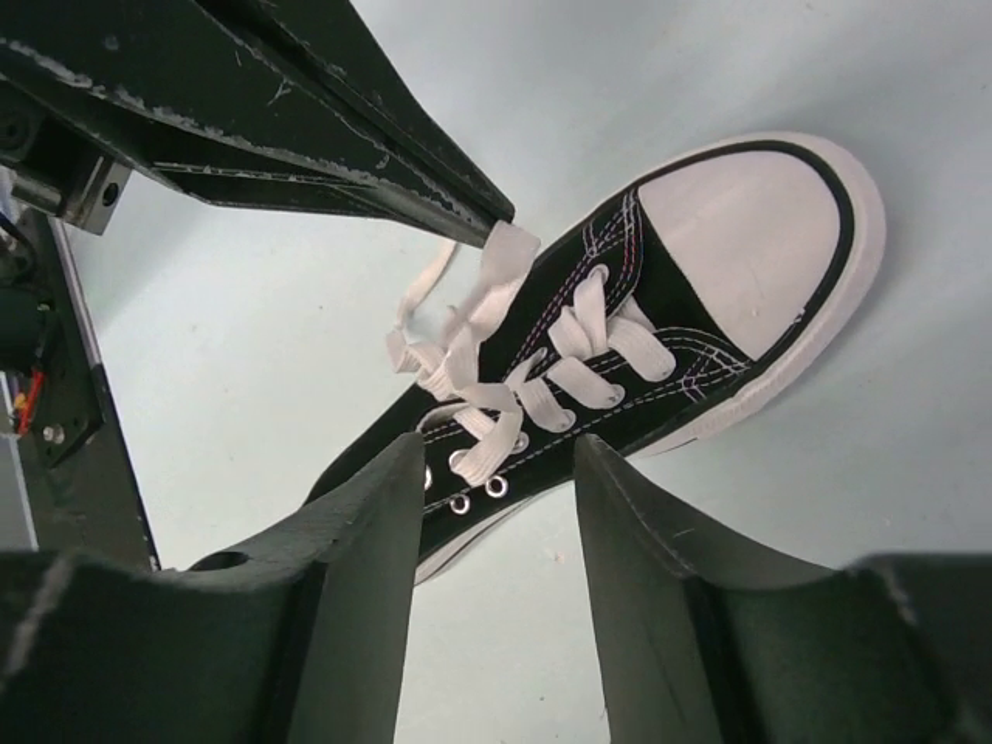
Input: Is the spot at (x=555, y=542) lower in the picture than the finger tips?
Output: yes
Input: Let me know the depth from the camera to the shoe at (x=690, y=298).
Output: 17.8 centimeters
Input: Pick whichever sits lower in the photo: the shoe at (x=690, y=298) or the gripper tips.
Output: the gripper tips
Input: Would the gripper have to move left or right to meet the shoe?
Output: right
